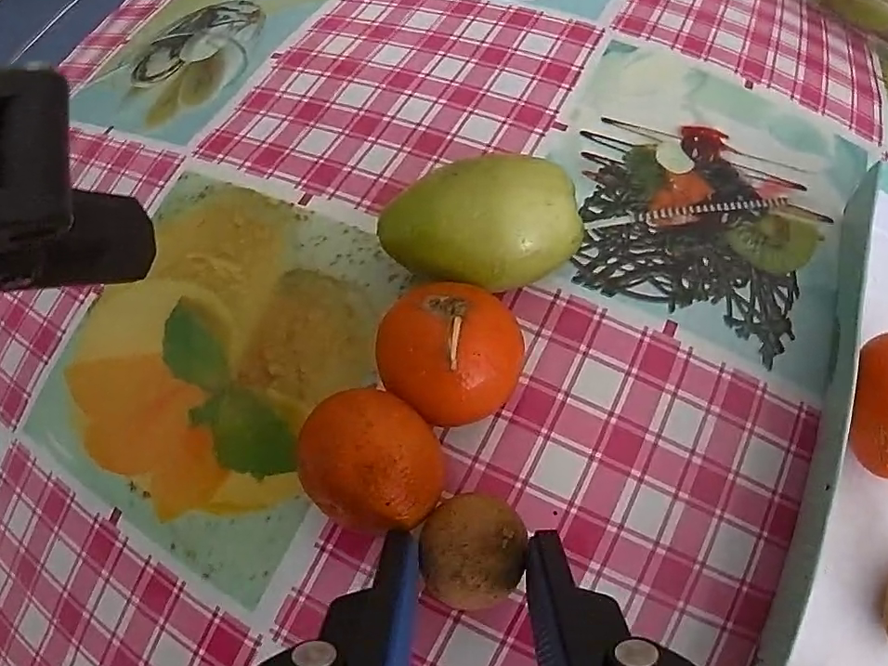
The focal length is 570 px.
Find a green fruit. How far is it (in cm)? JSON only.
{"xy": [496, 222], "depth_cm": 13.4}
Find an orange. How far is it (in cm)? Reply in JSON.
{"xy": [450, 347], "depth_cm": 12.3}
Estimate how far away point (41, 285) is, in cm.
7.8
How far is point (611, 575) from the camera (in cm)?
13.7
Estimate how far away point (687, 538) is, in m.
0.14
